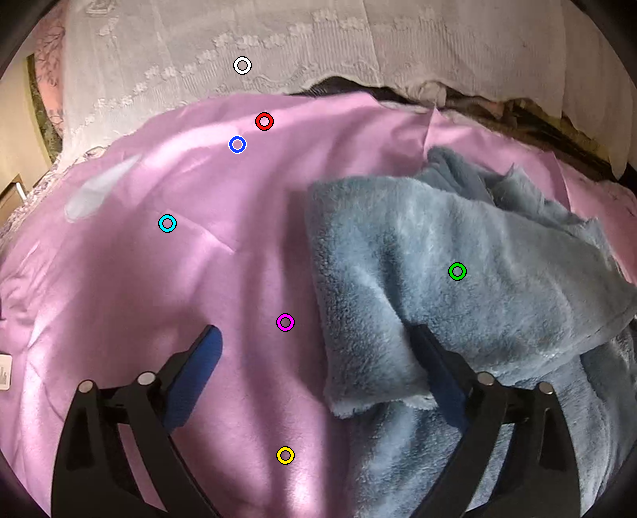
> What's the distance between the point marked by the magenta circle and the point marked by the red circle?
0.29 meters
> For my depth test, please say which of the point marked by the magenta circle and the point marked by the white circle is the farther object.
the point marked by the white circle
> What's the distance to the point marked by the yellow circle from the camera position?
0.08 meters
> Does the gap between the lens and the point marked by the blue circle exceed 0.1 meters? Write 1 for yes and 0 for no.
1
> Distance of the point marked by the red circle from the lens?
0.30 meters
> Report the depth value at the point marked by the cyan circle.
0.17 meters
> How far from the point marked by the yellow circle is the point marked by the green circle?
0.12 meters
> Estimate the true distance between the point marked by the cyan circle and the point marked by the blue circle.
0.16 meters
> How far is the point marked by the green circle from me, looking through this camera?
0.11 meters
